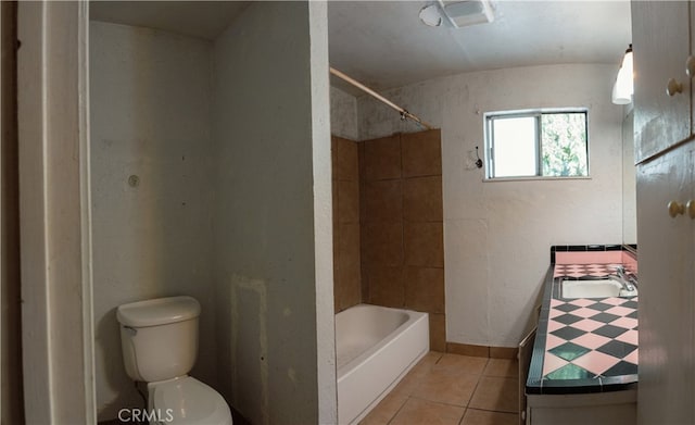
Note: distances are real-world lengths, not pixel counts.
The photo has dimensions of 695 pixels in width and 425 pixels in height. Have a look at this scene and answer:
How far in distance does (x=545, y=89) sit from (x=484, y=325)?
6.49 ft

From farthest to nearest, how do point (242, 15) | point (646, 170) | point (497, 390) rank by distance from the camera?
point (497, 390)
point (242, 15)
point (646, 170)

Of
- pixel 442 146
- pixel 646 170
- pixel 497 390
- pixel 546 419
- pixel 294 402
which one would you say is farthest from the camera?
pixel 442 146

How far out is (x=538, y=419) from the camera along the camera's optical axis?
3.43 feet

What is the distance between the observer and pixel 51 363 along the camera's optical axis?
33 cm

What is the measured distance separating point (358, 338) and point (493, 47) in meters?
2.63

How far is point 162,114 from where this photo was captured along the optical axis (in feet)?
6.73

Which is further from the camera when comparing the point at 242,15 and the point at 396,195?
the point at 396,195

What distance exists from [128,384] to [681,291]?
2.35 metres

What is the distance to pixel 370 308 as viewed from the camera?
11.1ft

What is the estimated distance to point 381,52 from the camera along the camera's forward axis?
2543 mm

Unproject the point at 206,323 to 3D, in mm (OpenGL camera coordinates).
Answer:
(-855, -674, -2145)

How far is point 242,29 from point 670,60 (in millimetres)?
1785

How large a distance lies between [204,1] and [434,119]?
6.61 ft

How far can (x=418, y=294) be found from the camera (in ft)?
10.5

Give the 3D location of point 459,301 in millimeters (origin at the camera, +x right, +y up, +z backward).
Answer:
(972, -770, -3051)

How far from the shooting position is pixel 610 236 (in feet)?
8.78

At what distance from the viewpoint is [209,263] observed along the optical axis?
2162 mm

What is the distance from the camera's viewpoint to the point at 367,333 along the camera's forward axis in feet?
10.9

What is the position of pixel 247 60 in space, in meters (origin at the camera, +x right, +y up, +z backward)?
(-0.52, 0.78, -1.81)

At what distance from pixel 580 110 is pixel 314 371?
9.18ft

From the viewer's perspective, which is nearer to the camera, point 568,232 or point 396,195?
point 568,232
